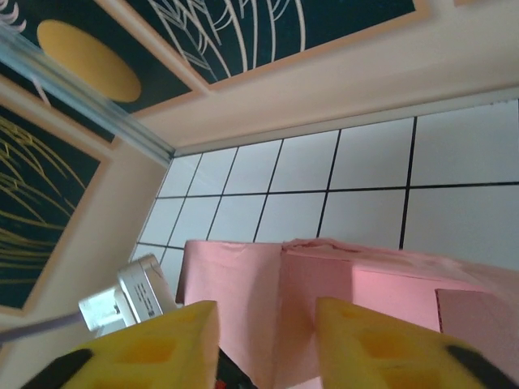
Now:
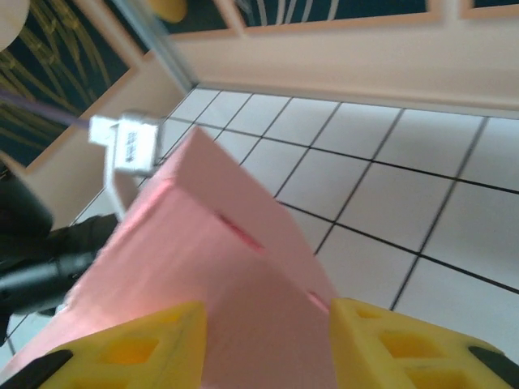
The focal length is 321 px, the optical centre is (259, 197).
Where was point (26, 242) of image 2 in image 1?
moved
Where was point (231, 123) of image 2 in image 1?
[227, 186]
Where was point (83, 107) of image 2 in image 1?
[64, 221]
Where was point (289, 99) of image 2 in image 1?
[280, 142]
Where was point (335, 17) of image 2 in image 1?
[306, 47]
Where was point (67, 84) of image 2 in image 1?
[40, 204]
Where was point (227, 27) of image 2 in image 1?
[189, 89]
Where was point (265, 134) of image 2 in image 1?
[270, 189]
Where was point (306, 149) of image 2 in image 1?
[324, 194]
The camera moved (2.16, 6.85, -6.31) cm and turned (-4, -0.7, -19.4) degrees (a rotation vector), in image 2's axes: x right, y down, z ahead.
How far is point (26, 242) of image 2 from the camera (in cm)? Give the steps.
Match in image 1: it moved, so can't triangulate
Depth ≈ 20.1 cm
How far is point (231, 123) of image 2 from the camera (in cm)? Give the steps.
Match in image 1: (227, 186)
Lens distortion: small
Corrected for the turn = (227, 186) rotated by (4, 0.7, 19.4) degrees = (240, 155)
Shift in y = 155 - 123 = 32 px
Pixels from centre = 155 - 197 = -42 px
Depth = (focal length · move down - pixels from centre · move ahead) / shift = (321 · 6.85 - (-42) · (-6.31)) / 32 = (2198.85 - 265.02) / 32 = 1933.83 / 32 = 60.4 cm
